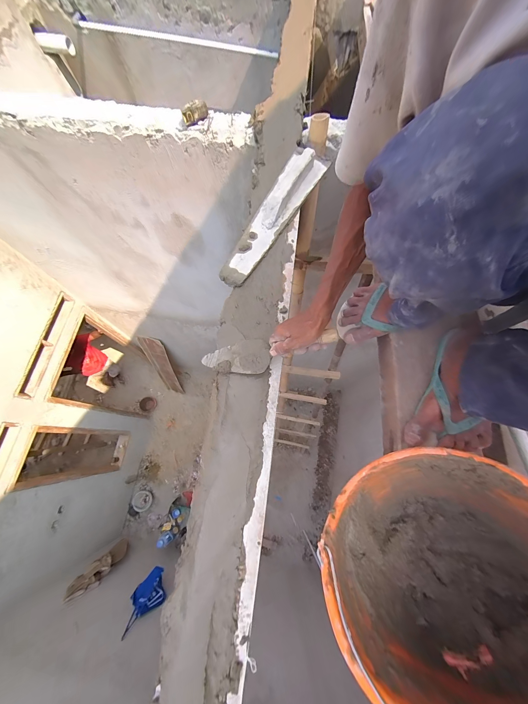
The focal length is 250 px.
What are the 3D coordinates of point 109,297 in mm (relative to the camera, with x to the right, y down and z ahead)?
(-1239, -439, 2012)

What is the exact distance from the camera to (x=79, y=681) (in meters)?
1.36

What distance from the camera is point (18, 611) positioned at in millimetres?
1631

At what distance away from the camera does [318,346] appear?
0.49m

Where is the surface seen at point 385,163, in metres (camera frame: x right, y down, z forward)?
(0.076, -0.118, 0.157)

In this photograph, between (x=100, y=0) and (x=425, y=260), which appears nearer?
(x=425, y=260)

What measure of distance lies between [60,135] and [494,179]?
135.9cm

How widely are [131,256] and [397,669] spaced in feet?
5.78

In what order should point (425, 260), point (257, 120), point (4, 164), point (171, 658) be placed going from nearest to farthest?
point (425, 260)
point (171, 658)
point (257, 120)
point (4, 164)

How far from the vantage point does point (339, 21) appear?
1404mm

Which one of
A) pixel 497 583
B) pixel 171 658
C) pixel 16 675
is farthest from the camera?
pixel 16 675

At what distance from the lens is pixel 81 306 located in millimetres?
2154

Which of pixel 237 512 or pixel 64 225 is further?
pixel 64 225

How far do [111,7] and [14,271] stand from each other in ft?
5.48

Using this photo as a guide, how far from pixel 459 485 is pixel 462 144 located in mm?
385

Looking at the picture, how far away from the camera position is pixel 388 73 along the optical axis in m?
0.20

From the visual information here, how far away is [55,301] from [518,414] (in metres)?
2.54

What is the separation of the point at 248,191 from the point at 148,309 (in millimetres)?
1468

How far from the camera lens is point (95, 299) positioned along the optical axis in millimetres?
2057

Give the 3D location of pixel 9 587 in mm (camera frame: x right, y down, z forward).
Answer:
(-1662, 1537, 1637)

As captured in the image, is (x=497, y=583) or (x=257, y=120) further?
(x=257, y=120)

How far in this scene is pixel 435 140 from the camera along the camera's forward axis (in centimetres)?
13.4

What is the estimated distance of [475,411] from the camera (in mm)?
367
